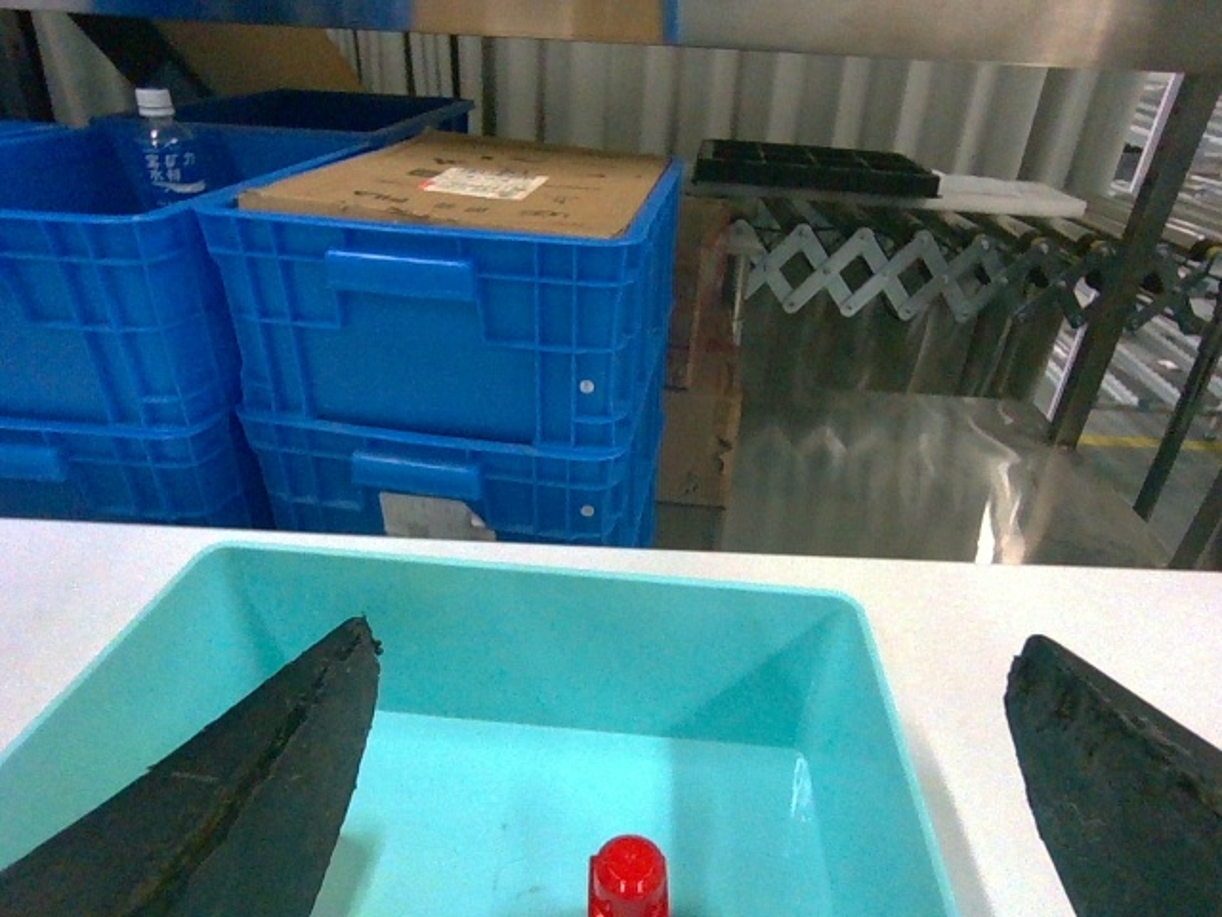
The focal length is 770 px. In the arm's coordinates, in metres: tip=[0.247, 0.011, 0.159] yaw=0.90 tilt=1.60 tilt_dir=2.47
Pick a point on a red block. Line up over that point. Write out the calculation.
Red block: pixel (629, 885)
Going straight down, the gripper lands: below the picture
Offset right in the picture ≈ -0.004 m
Offset up in the picture ≈ 0.081 m
Picture right, in the arm's axes = (cos(yaw), sin(yaw)) = (cos(0.90), sin(0.90)) = (0.622, 0.783)
Picture up, in the arm's axes = (-sin(yaw), cos(yaw)) = (-0.783, 0.622)
Move = offset right · picture right + offset up · picture up = -0.004 · (0.622, 0.783) + 0.081 · (-0.783, 0.622) = (-0.066, 0.047) m
Target = tip + move = (0.247, 0.011) + (-0.066, 0.047) = (0.181, 0.058) m
Distance to move = √((-0.066)² + 0.047²) = 0.081 m
Lined up to begin with (within 0.02 m)? 0.081 ≥ 0.02, so no
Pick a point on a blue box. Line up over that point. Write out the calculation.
Blue box: pixel (575, 640)
Going straight down, the gripper lands: below the picture
Offset right in the picture ≈ -0.030 m
Offset up in the picture ≈ 0.208 m
Picture right, in the arm's axes = (cos(yaw), sin(yaw)) = (cos(0.90), sin(0.90)) = (0.622, 0.783)
Picture up, in the arm's axes = (-sin(yaw), cos(yaw)) = (-0.783, 0.622)
Move = offset right · picture right + offset up · picture up = -0.030 · (0.622, 0.783) + 0.208 · (-0.783, 0.622) = (-0.182, 0.106) m
Target = tip + move = (0.247, 0.011) + (-0.182, 0.106) = (0.065, 0.117) m
Distance to move = √((-0.182)² + 0.106²) = 0.211 m
Lined up to begin with (within 0.02 m)? 0.211 ≥ 0.02, so no
